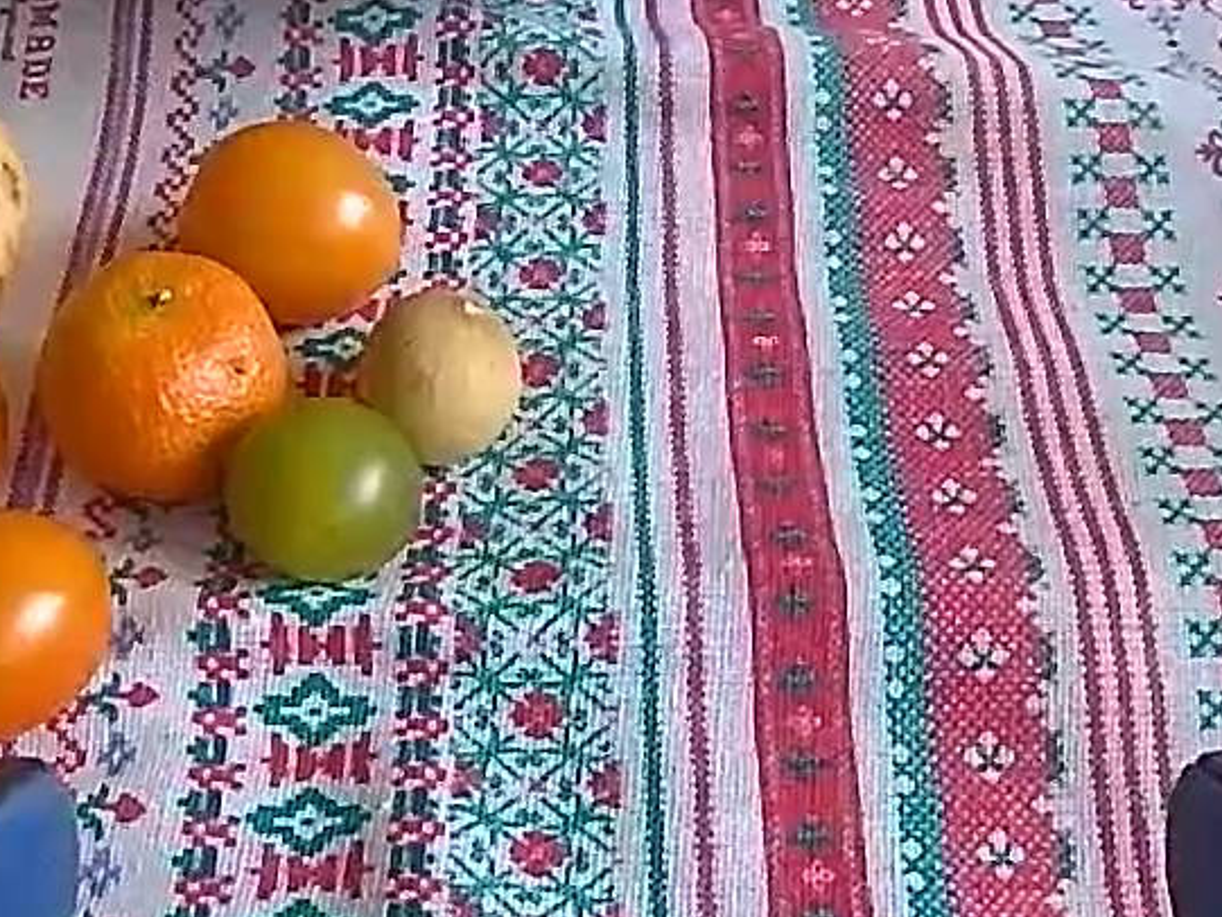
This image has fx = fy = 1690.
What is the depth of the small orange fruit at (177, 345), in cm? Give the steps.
Actual span ~ 3.8 cm
Opposite edges: (80, 475), (233, 271)
Span in the image = sqrt((233 - 80)**2 + (475 - 271)**2) = 255 px
Depth = focal length * actual span / span in the image = 1690 * 3.8 / 255 = 25.2 cm
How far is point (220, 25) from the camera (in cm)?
31.1
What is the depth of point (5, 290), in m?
0.282
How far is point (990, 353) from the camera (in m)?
0.279
